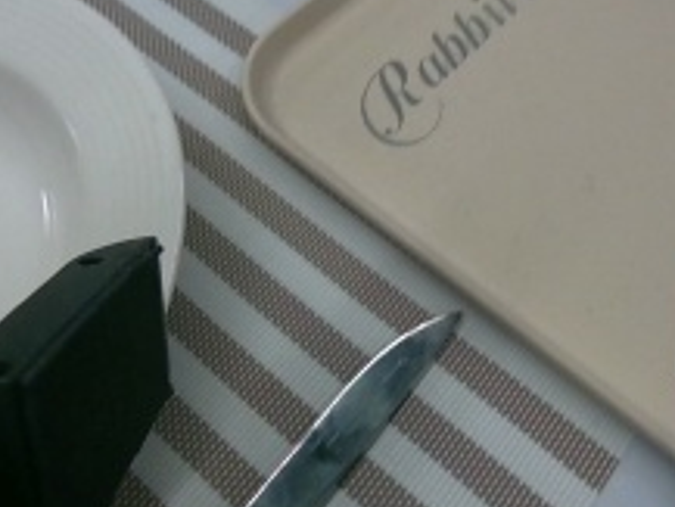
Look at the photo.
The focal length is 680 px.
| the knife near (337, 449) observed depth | 191 mm |
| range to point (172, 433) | 196 mm |
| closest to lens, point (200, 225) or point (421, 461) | point (421, 461) |
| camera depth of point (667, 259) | 212 mm |
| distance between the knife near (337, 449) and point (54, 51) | 152 mm |
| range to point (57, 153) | 216 mm |
